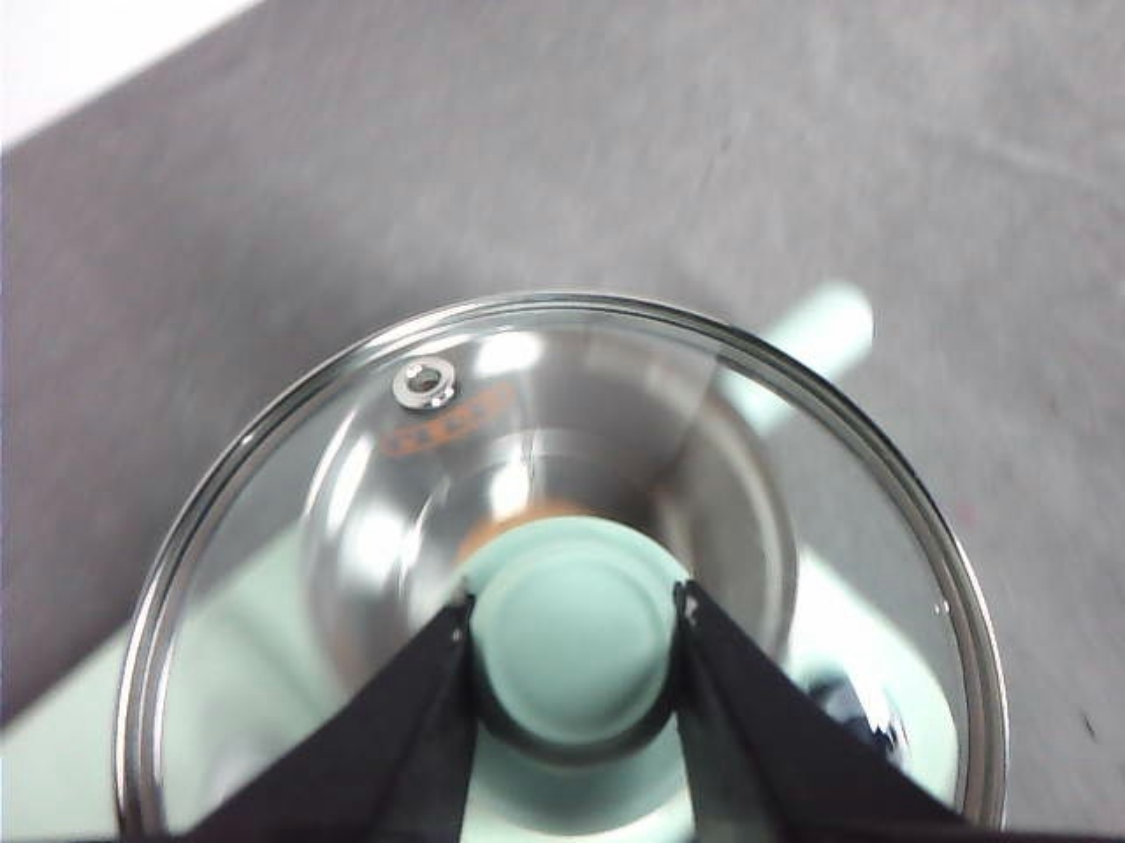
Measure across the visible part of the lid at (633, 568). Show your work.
True size: about 15.8 cm
Edge pixels: (157, 563), (969, 572)
Size in the image = sqrt((969 - 157)^2 + (572 - 563)^2) = 812 px
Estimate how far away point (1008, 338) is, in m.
0.466
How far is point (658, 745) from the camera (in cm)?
11.4
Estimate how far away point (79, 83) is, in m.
0.476
